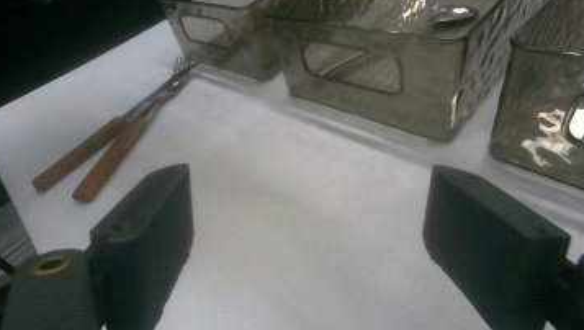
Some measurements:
The spot at pixel (445, 218) lies at roughly 3.6 in from the camera.
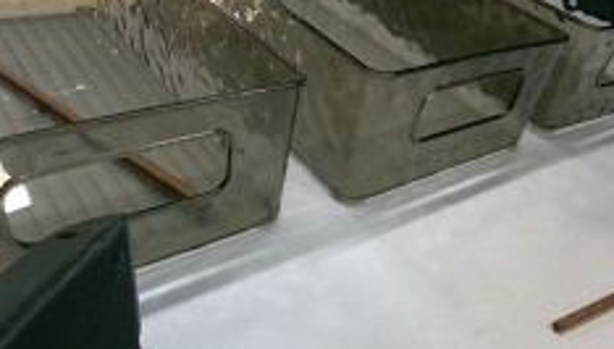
The spot at pixel (48, 114) lies at roughly 12.5 in from the camera.
